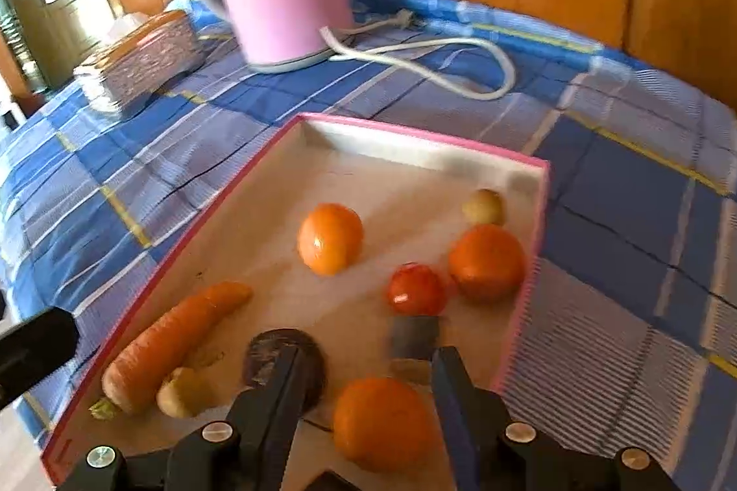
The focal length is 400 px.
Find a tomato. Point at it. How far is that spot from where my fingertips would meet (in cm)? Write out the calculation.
Where the fingertips would meet: at (371, 359), depth ~ 12.9 cm
Tomato: at (414, 290), depth ~ 18.8 cm
Forward = object depth - fingertip depth = 18.8 - 12.9 = 5.9 cm
Right of the fingertips ~ 2.1 cm
Down from the fingertips ~ -1.7 cm
Total distance = sqrt(forward**2 + right**2 + down**2) = sqrt(5.9**2 + 2.1**2 + (-1.7)**2) = 6.5 cm
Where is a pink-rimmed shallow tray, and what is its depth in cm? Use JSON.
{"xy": [407, 181], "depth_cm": 27.0}
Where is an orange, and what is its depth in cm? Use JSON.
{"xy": [381, 421], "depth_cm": 14.2}
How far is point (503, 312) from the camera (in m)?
0.197
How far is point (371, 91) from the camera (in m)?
0.360
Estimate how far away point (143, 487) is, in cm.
6.2
